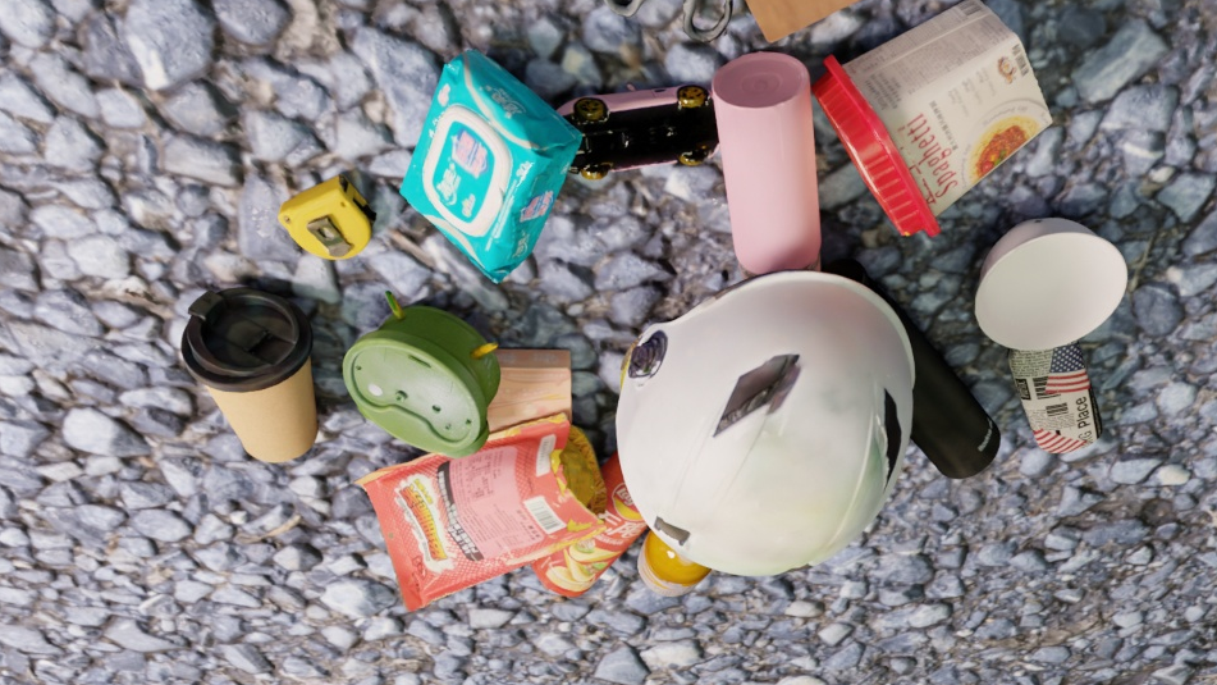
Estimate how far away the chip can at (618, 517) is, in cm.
108.1
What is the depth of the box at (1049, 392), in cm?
105.5
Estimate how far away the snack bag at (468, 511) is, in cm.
101.3
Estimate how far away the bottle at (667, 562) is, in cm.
109.1
